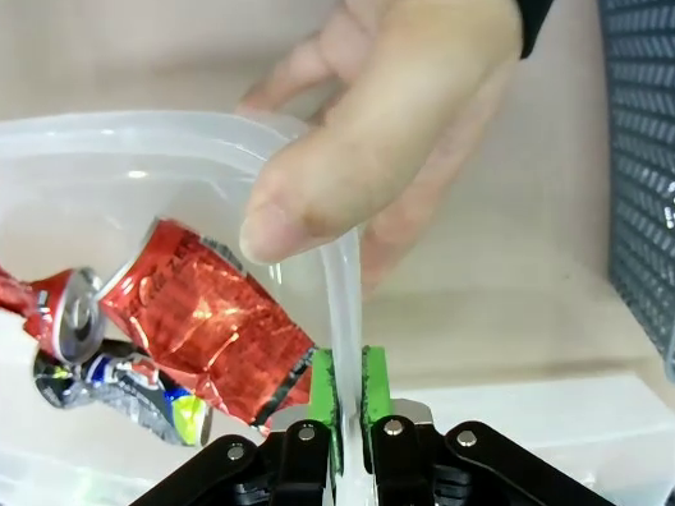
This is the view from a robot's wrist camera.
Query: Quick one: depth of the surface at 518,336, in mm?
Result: 379mm
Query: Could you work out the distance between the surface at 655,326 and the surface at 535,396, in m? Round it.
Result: 0.14m
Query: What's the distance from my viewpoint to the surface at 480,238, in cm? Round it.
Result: 35cm
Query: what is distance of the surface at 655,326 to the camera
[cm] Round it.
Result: 26cm
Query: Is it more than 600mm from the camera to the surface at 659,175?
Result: No
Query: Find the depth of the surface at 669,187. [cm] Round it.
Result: 23cm
